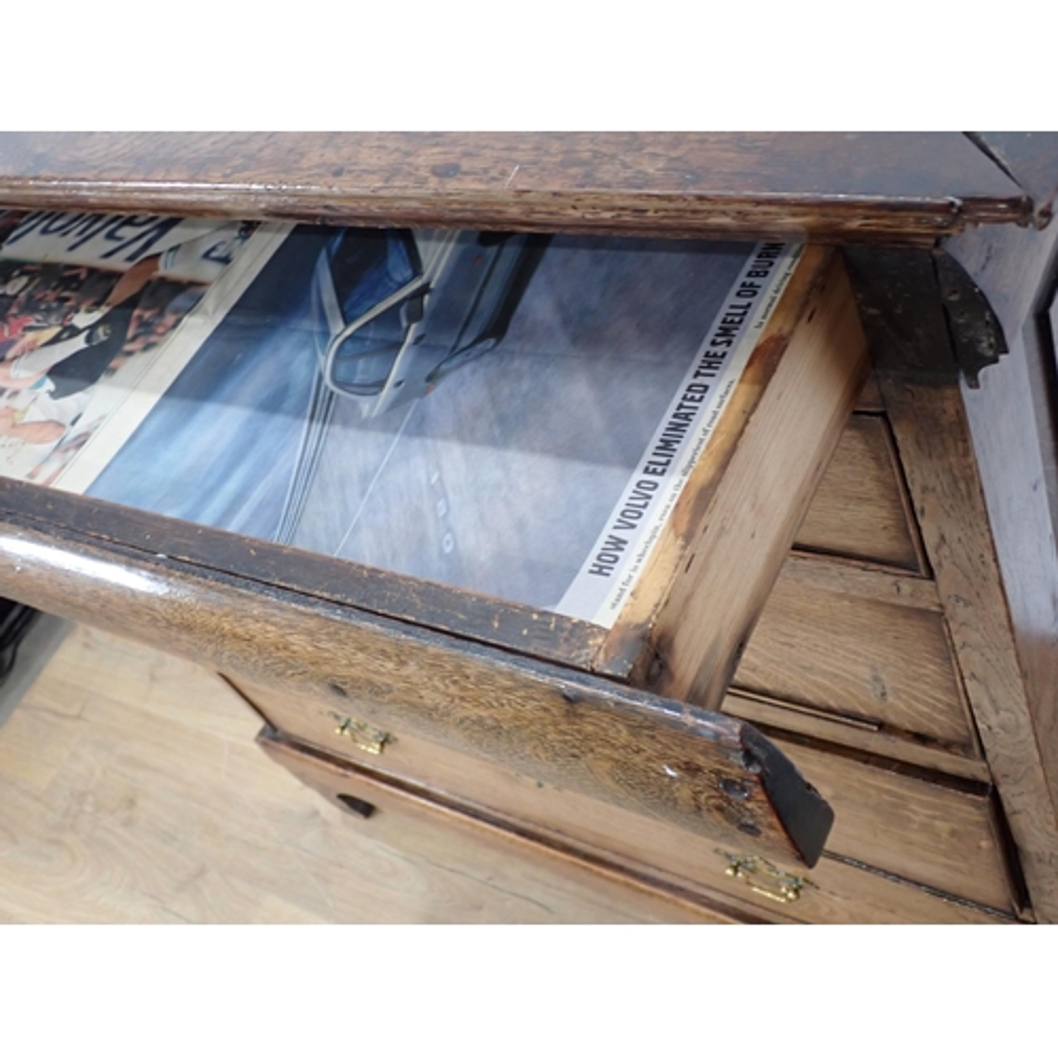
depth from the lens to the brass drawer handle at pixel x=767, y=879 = 1.4 metres
